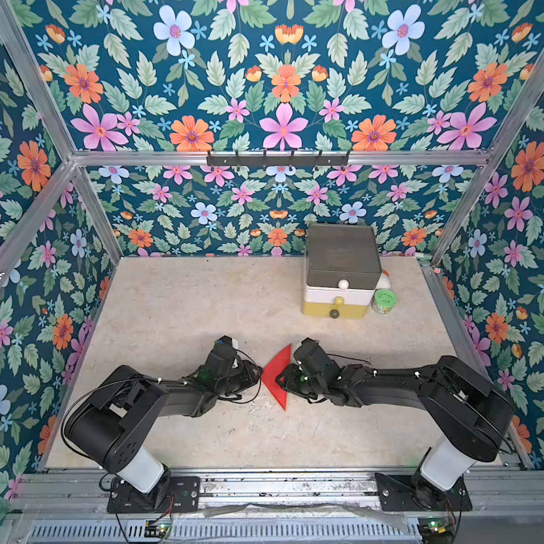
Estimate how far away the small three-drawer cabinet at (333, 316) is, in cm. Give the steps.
Edges: (300, 313), (366, 318)
Real span: about 20.6 cm
Span in pixels = sqrt((366 - 300)^2 + (318 - 313)^2) = 66 px
Focal length: about 330 px
Depth = focal length * real span / span in pixels = 330 * 20.6 / 66 = 103.0 cm
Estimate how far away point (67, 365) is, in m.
0.970
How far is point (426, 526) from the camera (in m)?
0.723
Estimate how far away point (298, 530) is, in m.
0.712
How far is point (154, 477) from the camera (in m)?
0.630
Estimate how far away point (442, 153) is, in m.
0.954
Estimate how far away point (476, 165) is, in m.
0.963
